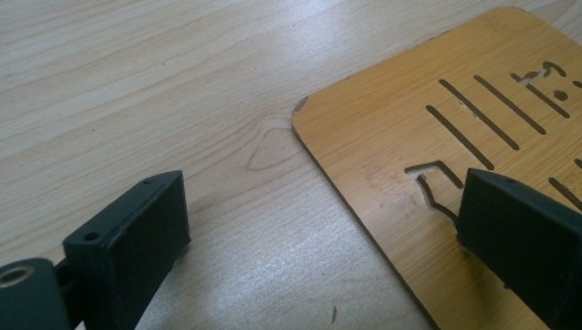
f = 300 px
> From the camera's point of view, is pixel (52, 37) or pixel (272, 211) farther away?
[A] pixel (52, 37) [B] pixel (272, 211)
A
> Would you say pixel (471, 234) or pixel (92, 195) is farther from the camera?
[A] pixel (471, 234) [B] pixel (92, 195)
B
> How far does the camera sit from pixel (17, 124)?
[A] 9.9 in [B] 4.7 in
B
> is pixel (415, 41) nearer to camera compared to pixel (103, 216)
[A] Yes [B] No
B
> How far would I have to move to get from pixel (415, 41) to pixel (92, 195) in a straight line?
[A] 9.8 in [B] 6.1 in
B
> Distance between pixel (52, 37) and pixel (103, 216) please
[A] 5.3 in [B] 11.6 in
A
